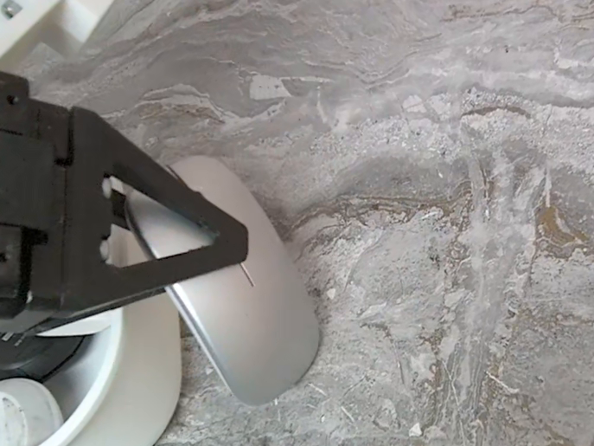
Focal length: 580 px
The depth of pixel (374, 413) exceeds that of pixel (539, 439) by 0.043 m.
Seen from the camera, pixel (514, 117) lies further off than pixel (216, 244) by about 0.058 m.
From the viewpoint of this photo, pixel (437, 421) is 0.259 m away.
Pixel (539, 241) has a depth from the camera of 0.279 m.
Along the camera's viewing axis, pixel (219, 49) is 0.471 m out.
